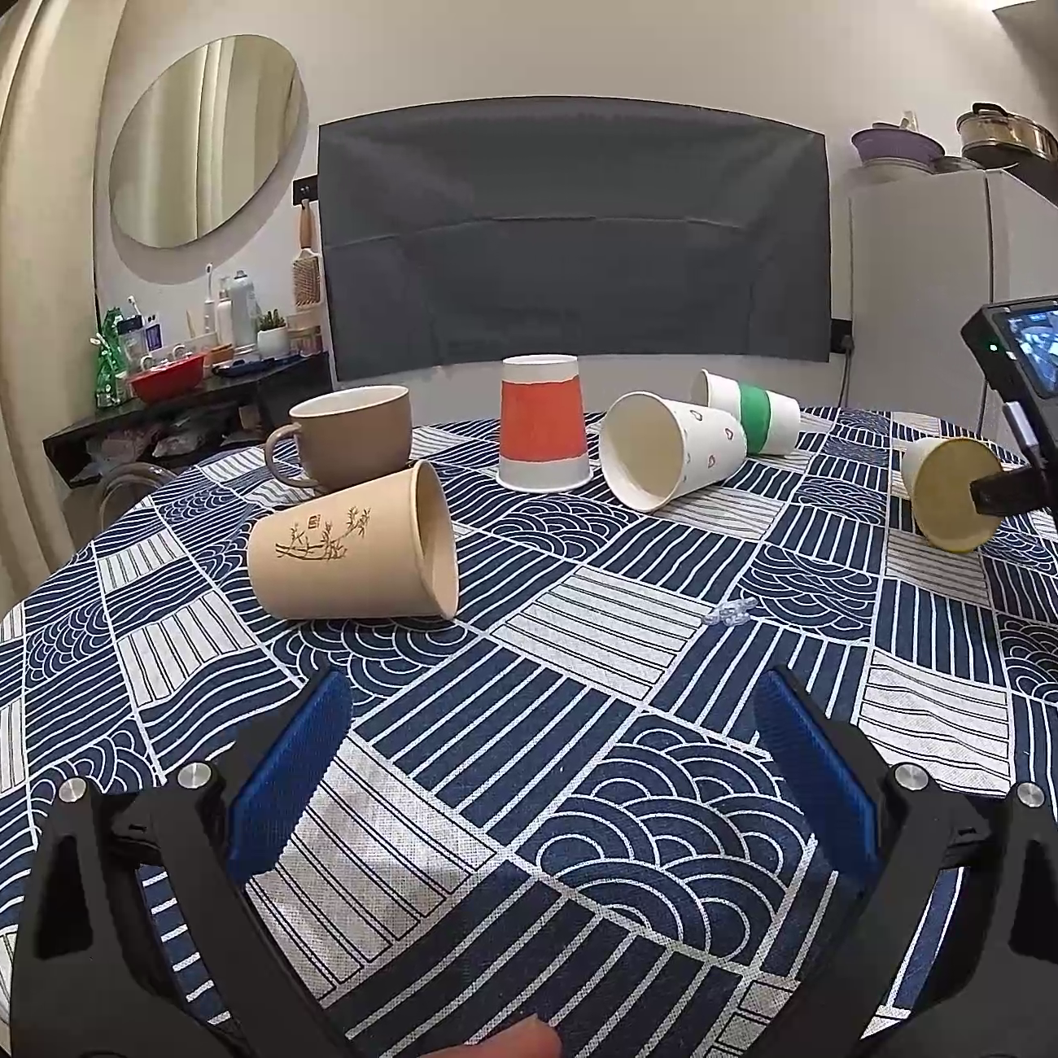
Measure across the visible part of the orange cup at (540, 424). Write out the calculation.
Real size ≈ 5.8 cm
Opposite edges: (500, 424), (583, 424)
Size in the image = 583 − 500 = 83 px
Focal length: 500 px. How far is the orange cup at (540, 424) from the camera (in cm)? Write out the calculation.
Distance from the camera = focal length × real size / size in the image = 500 × 5.8 / 83 = 34.9 cm
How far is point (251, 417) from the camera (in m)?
0.798
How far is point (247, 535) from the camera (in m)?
0.297
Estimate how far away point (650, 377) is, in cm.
105.0
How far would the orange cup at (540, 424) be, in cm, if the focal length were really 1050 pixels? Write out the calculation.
Distance from the camera = focal length × real size / size in the image = 1050 × 5.8 / 83 = 73.4 cm
